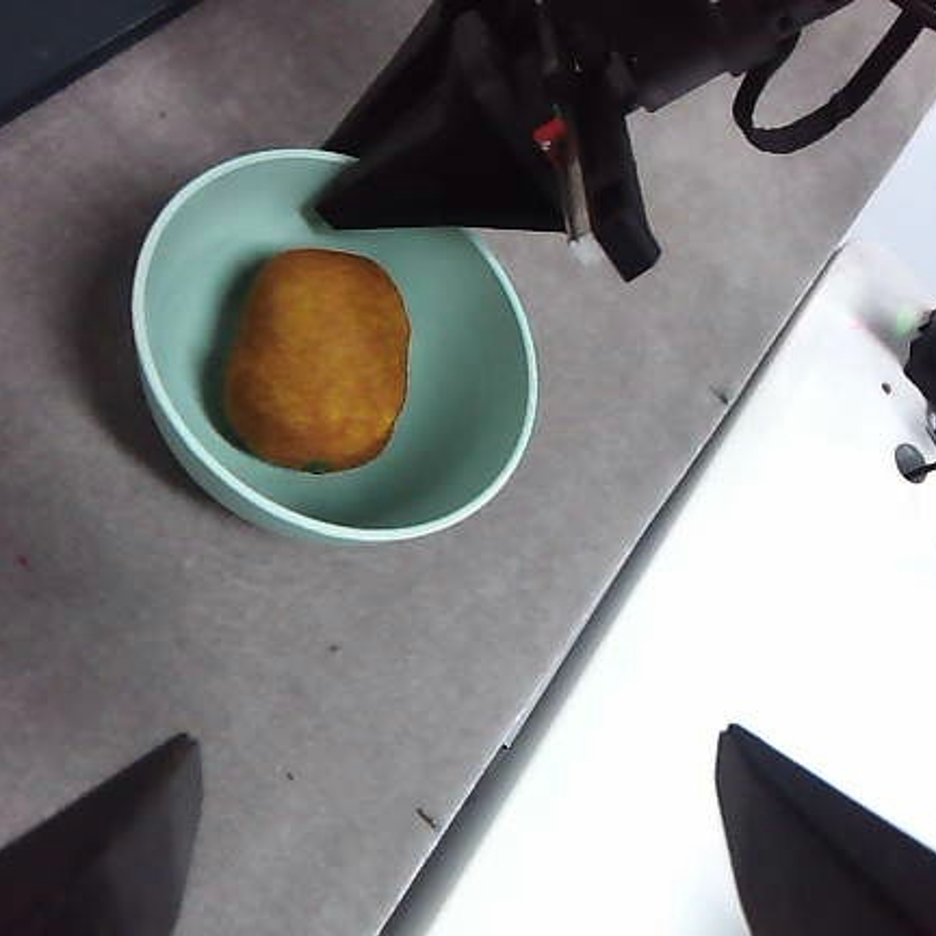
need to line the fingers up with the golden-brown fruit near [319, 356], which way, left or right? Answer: Left
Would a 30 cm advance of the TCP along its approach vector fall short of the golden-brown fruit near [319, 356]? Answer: No
